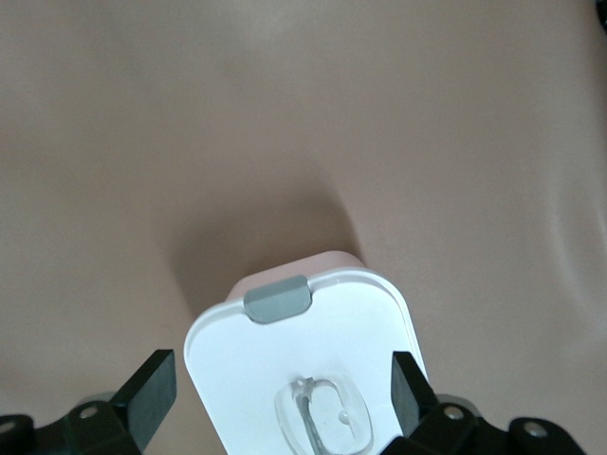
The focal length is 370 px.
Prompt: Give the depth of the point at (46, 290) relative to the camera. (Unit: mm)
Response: The range from the camera to the point at (46, 290) is 505 millimeters.

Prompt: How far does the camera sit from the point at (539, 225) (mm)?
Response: From where the picture was taken, the point at (539, 225) is about 499 millimeters away.

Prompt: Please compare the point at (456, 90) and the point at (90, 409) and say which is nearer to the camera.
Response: Of the point at (456, 90) and the point at (90, 409), the one in front from the camera's view is the point at (90, 409).

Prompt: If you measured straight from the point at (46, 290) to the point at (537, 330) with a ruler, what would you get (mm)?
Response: Taking depth into account, the point at (46, 290) and the point at (537, 330) are 709 millimeters apart.

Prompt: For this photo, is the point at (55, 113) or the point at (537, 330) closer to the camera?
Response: From the camera's viewpoint, the closer of the point at (55, 113) and the point at (537, 330) is the point at (55, 113).

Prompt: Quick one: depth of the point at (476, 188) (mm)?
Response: The distance from the camera to the point at (476, 188) is 482 millimeters.

